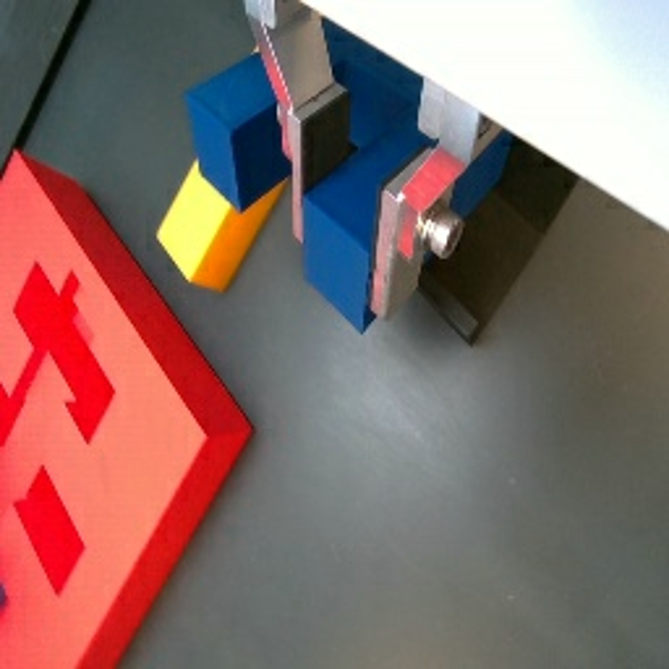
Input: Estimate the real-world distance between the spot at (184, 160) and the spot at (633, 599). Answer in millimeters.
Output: 342
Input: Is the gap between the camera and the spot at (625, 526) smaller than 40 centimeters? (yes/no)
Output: yes
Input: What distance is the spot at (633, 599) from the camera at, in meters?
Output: 0.195
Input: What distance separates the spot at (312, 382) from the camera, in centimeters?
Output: 26.1
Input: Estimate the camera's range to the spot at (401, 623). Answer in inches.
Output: 9.1
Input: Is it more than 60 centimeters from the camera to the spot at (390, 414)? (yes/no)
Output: no
